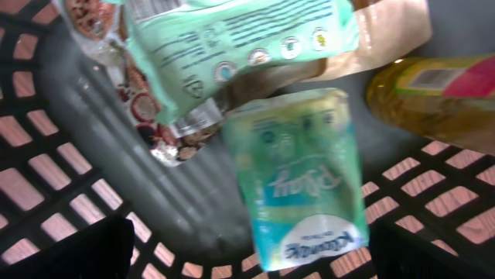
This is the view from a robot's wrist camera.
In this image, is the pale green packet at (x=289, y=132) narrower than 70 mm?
yes
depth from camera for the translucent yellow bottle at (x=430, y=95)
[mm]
144
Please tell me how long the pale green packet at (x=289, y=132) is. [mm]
74
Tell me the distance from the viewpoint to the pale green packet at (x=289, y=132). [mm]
98
